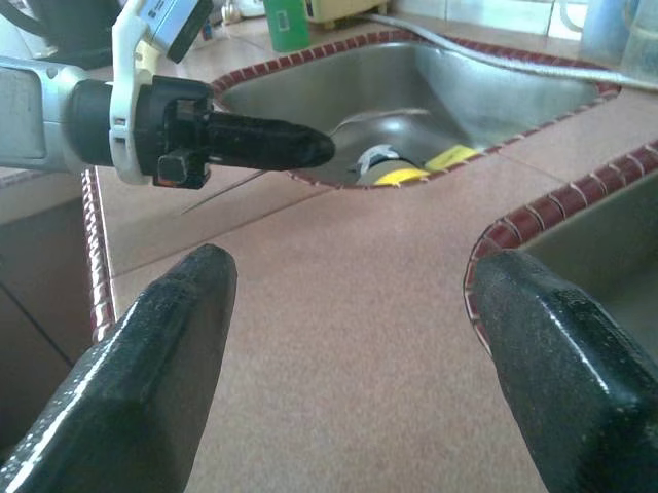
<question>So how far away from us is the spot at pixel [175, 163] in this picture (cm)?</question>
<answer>22 centimetres</answer>
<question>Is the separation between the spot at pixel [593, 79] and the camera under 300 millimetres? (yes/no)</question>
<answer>no</answer>
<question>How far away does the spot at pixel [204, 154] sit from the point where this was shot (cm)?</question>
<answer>23 centimetres</answer>
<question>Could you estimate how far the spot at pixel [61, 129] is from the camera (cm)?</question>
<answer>22 centimetres</answer>
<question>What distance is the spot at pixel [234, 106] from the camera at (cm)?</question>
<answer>59 centimetres</answer>
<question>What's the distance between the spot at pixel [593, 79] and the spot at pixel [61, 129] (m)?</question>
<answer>0.44 metres</answer>
